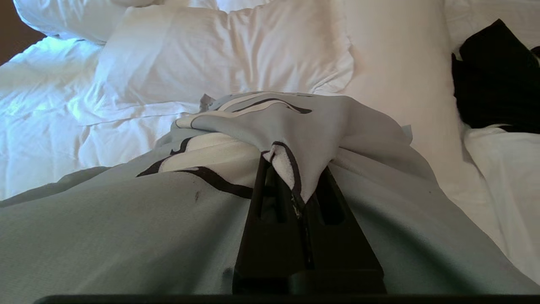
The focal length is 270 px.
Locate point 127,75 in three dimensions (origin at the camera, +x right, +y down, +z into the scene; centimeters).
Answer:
(-40.3, -21.8, 75.8)

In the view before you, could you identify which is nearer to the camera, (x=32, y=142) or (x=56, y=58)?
(x=32, y=142)

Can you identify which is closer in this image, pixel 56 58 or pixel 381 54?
pixel 381 54

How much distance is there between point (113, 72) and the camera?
76.6 cm

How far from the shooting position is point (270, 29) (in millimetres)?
728

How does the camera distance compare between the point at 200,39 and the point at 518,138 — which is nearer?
the point at 518,138

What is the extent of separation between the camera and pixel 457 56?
34.74 inches

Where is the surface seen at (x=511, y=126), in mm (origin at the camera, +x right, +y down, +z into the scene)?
(575, -62, 639)

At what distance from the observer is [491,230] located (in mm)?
570

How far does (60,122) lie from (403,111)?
92.9 cm

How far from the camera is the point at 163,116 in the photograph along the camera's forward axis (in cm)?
79.1

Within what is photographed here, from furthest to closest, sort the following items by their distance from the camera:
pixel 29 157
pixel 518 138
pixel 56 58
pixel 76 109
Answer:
pixel 56 58 → pixel 76 109 → pixel 29 157 → pixel 518 138

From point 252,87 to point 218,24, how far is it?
0.221 metres

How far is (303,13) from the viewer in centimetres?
73.8

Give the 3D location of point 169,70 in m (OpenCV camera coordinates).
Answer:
(-0.275, -0.225, 0.738)

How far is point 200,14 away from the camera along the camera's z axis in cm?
79.2

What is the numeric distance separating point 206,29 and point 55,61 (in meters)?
0.643

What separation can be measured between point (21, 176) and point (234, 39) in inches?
25.31

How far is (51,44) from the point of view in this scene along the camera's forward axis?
105.1cm

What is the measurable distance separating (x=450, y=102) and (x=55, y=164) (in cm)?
99.7

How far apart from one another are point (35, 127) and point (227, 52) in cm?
59.9

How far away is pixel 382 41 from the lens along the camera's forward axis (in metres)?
0.661

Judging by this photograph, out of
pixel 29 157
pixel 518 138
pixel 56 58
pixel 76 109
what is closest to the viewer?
pixel 518 138
